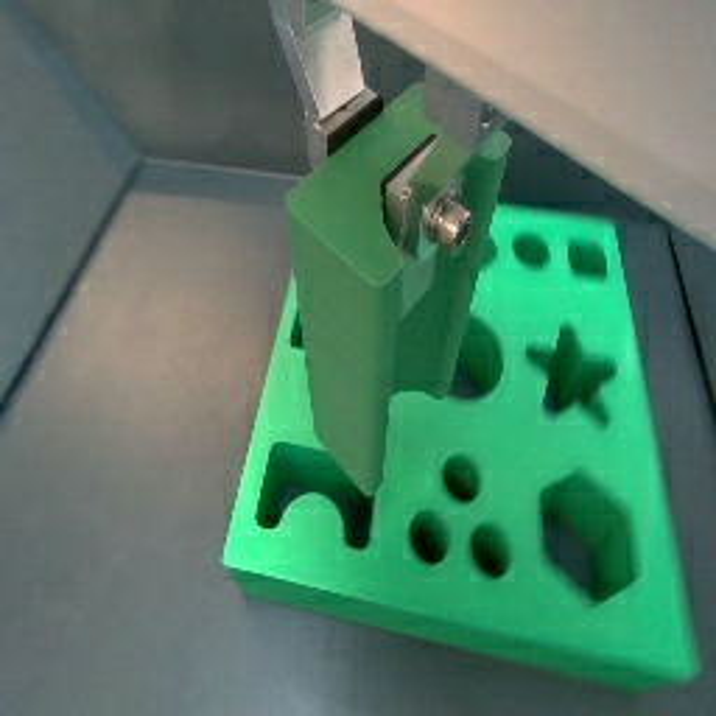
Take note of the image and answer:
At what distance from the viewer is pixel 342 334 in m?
0.126

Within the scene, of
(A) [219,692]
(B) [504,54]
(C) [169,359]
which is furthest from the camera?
(C) [169,359]

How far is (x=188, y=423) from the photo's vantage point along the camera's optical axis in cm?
30.9

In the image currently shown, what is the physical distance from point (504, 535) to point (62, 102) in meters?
0.450

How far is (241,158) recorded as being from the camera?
1.392ft

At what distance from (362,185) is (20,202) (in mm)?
360

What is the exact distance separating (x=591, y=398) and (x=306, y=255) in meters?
0.246

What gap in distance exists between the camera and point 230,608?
0.256 meters

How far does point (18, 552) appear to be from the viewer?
26.9 centimetres

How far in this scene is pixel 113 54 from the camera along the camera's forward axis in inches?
15.18

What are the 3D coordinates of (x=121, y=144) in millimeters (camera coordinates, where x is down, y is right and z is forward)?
(-158, -226, 427)

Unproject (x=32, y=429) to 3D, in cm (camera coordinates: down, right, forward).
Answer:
(3.8, -22.5, 30.6)

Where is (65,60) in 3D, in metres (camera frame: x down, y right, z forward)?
(-0.206, -0.262, 0.399)

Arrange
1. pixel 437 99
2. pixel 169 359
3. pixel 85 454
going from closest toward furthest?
pixel 437 99 < pixel 85 454 < pixel 169 359

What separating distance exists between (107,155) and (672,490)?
1.672 ft

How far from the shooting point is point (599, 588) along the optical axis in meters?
0.249

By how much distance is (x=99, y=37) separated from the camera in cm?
37.9

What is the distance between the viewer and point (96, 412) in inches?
12.29

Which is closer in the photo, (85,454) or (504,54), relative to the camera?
(504,54)

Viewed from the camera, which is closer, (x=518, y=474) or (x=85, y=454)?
(x=518, y=474)

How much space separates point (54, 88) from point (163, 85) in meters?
0.096

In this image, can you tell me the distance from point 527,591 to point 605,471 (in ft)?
0.235

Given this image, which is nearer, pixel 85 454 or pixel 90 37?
pixel 85 454
